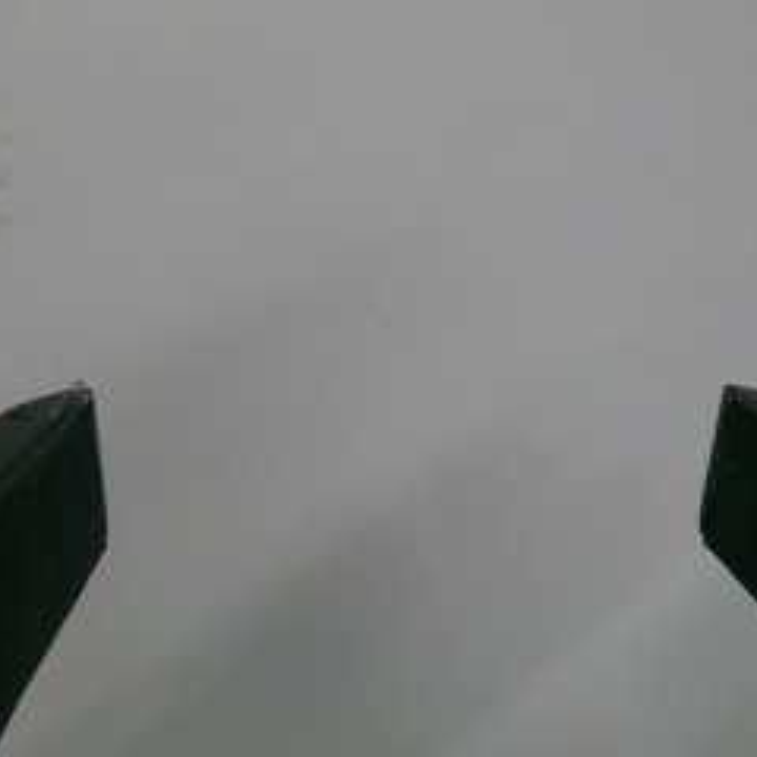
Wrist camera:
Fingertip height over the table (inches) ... 1.9
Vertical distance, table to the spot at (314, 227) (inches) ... 0.0
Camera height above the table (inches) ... 5.8
